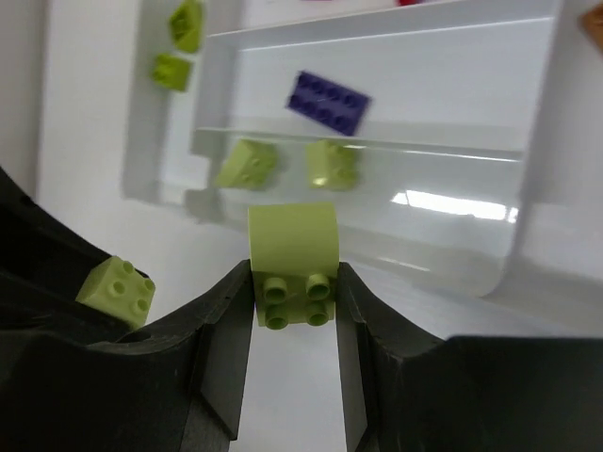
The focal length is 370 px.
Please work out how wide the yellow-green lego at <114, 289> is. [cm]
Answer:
4 cm
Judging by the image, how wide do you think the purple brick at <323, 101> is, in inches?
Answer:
1 in
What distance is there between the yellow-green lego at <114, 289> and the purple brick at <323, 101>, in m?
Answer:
0.19 m
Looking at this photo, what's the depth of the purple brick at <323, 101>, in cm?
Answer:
28 cm
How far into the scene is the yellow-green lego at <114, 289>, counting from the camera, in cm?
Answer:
19 cm
